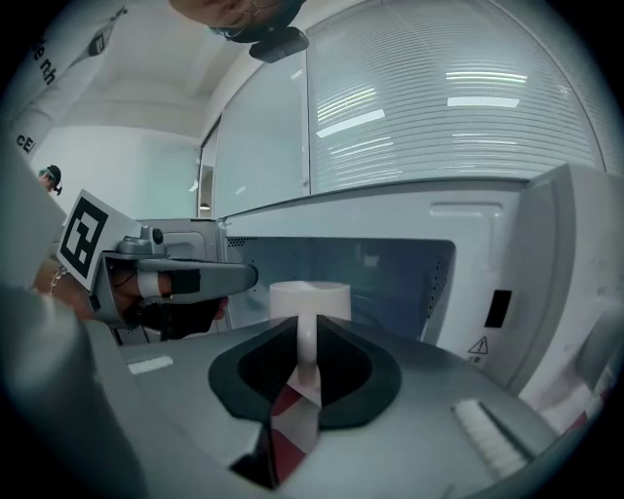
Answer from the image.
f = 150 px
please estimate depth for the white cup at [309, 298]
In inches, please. ~4.3 in
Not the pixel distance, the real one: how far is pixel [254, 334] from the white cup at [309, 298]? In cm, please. ~4.8 cm
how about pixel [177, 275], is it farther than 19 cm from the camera nope
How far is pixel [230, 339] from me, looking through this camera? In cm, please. ~6.4 cm
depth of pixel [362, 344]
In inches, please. ~2.6 in
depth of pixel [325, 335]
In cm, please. ~9.0 cm
